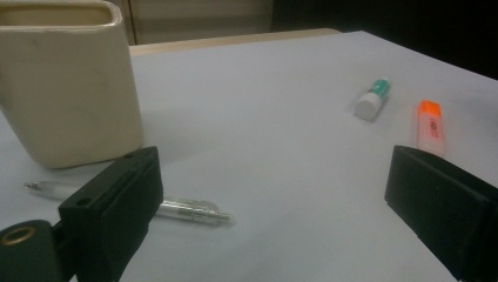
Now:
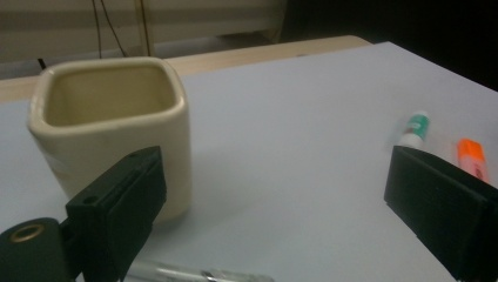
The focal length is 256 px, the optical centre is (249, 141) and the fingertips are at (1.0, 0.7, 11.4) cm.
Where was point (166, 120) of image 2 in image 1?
[98, 30]
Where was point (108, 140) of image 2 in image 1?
[38, 46]
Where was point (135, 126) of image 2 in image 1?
[65, 33]
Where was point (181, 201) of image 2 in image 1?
[129, 138]
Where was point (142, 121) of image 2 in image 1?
[73, 29]
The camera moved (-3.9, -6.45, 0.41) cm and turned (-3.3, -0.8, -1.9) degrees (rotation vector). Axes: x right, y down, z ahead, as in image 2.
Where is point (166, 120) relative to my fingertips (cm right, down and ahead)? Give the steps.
Match in image 1: (98, 30)
Lens distortion: small
With the camera's turn undone = (98, 30) rotated by (3.3, 0.8, 1.9) degrees = (103, 8)
Disparity in y = 8 - 120 = -112 px
Pixels from centre = 8 - 141 = -133 px
Depth = (focal length * move down - pixels from centre * move ahead) / disparity = (256 * (-6.45) - (-133) * 0.41) / (-112) = (-1651.2 - (-54.53)) / (-112) = -1596.67 / (-112) = 14.3 cm
Right of the camera = (x - centre x) * depth / focal length = (166 - 249) * 14.3 / 256 = -4.6 cm
Down from the camera = (y - centre y) * depth / focal length = (120 - 141) * 14.3 / 256 = -1.2 cm
Offset = (right, down, depth) - fingertips = (-4.6, -1.2, 14.3) - (1.0, 0.7, 11.4) = (-5.6, -1.9, 2.9) cm
Between the fingers? no
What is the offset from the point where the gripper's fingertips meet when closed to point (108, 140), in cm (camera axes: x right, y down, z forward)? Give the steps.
Match in image 1: (38, 46)
Lens distortion: small
With the camera's turn undone = (38, 46) rotated by (3.3, 0.8, 1.9) degrees = (42, 23)
Disparity in y = 23 - 140 = -117 px
Pixels from centre = 23 - 141 = -118 px
Depth = (focal length * move down - pixels from centre * move ahead) / disparity = (256 * (-6.45) - (-118) * 0.41) / (-117) = (-1651.2 - (-48.38)) / (-117) = -1602.82 / (-117) = 13.7 cm
Right of the camera = (x - centre x) * depth / focal length = (108 - 249) * 13.7 / 256 = -7.5 cm
Down from the camera = (y - centre y) * depth / focal length = (140 - 141) * 13.7 / 256 = -0.1 cm
Offset = (right, down, depth) - fingertips = (-7.5, -0.1, 13.7) - (1.0, 0.7, 11.4) = (-8.5, -0.8, 2.3) cm
Between the fingers? no
